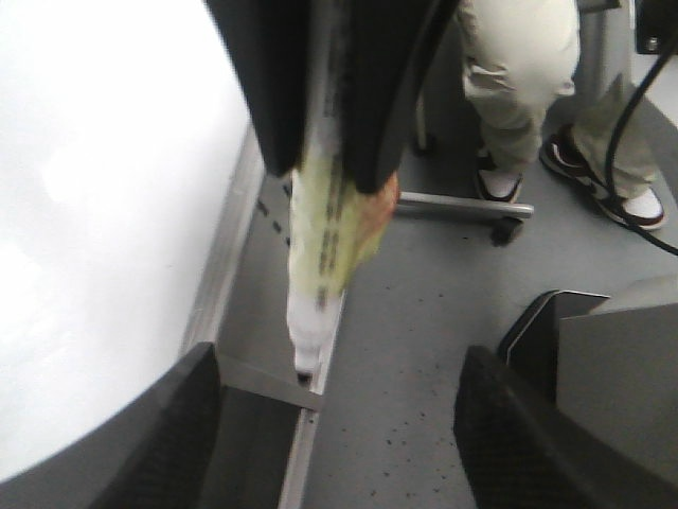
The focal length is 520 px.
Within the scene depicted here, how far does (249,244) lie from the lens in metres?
0.285

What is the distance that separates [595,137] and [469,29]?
16.54 inches

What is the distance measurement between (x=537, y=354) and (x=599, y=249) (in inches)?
11.96

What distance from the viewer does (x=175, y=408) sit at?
0.085 m

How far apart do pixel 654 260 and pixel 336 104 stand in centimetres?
111.6

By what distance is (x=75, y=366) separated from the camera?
9.12 inches

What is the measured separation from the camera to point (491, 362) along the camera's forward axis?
0.105 m

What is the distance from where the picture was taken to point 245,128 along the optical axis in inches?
11.44

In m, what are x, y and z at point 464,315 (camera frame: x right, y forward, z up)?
(0.249, 1.043, -0.164)

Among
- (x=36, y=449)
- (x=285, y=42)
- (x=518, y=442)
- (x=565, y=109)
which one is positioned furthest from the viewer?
(x=565, y=109)

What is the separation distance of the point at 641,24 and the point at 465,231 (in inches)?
29.22

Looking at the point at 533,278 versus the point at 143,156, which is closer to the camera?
the point at 143,156

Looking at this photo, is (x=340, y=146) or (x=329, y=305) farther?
(x=329, y=305)

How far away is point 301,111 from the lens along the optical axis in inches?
4.67

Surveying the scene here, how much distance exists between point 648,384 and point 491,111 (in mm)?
409

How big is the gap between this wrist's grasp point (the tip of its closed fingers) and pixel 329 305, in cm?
3.2

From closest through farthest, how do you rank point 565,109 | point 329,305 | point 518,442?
1. point 518,442
2. point 329,305
3. point 565,109

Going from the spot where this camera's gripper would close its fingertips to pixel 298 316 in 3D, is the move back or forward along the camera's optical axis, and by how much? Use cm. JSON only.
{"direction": "forward", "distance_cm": 3.2}

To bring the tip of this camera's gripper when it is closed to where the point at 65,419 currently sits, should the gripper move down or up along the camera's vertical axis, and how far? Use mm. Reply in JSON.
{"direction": "down", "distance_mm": 48}

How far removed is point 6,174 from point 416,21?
0.201 meters

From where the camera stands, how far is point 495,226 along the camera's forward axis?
1072 millimetres

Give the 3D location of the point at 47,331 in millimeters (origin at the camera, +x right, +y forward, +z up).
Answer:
(-126, 227, -42)

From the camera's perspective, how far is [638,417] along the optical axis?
1.926 ft

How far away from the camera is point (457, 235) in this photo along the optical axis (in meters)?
1.104

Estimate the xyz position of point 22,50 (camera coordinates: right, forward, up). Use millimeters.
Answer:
(-138, 229, 80)

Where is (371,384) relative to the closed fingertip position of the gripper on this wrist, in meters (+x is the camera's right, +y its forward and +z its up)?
(0.062, 0.913, -0.264)

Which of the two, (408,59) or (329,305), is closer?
(408,59)
